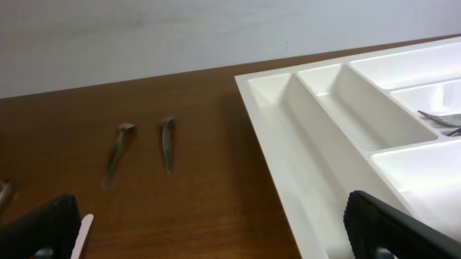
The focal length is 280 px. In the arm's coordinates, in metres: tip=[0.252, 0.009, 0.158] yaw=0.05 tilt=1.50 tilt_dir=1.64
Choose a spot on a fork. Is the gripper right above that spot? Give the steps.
Fork: pixel (457, 120)
Going straight down, the gripper lands: below the image
Gap right in the image ≈ 0.291 m
Gap up in the image ≈ 0.238 m
Image right, in the arm's axes = (cos(yaw), sin(yaw)) = (cos(0.05), sin(0.05)) = (0.999, 0.050)
Image up, in the arm's axes = (-sin(yaw), cos(yaw)) = (-0.050, 0.999)
Move = gap right × image right + gap up × image up = 0.291 × (0.999, 0.050) + 0.238 × (-0.050, 0.999) = (0.279, 0.252) m
Target = tip + move = (0.252, 0.009) + (0.279, 0.252) = (0.531, 0.261) m
Length of the move = √(0.279² + 0.252²) = 0.376 m
Lined up (within 0.02 m)? 0.376 ≥ 0.02, so no
